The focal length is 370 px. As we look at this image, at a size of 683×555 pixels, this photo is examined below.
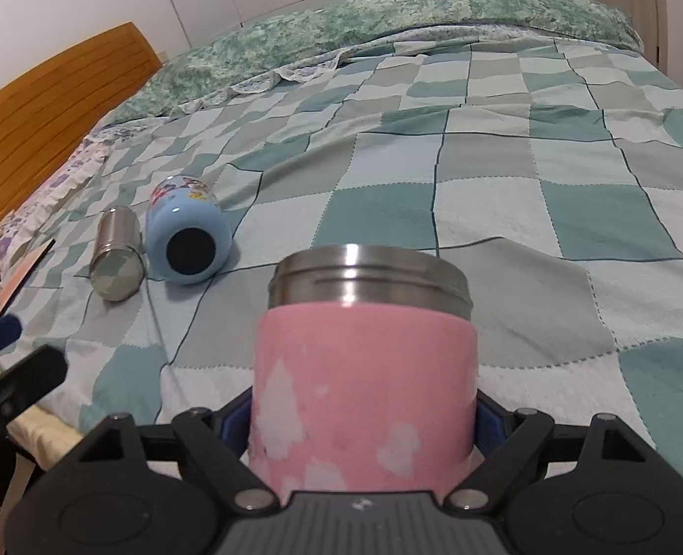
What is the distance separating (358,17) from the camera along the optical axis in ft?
2.588

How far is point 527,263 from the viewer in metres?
0.217

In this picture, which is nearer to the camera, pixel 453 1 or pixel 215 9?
pixel 453 1

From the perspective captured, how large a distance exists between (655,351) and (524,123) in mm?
315

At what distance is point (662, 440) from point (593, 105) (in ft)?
1.447

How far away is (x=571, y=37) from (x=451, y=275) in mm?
906

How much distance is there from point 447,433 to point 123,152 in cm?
111.4

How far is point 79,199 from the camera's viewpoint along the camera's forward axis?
2.669ft

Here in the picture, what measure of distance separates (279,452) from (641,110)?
0.547 metres

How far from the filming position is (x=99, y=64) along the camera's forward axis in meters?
1.321

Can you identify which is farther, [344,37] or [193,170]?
[344,37]

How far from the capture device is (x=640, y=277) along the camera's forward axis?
181 millimetres

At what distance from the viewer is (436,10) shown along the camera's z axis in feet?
2.284

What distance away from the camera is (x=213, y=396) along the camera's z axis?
21.8 centimetres

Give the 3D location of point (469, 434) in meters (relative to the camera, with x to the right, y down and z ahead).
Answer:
(0.038, 0.046, 0.097)

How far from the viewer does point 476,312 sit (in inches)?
8.17

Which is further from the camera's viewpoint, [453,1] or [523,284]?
[453,1]

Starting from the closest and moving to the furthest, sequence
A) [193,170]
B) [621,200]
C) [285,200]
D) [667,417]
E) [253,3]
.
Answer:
[667,417] → [621,200] → [285,200] → [193,170] → [253,3]

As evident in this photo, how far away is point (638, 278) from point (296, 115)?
0.559m

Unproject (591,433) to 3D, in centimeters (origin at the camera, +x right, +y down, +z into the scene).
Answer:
(6.0, 3.7, 6.8)

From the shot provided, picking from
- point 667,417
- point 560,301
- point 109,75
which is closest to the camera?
point 667,417

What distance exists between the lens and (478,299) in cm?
21.3

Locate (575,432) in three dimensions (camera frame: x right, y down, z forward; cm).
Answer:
(6.1, 4.0, 7.5)
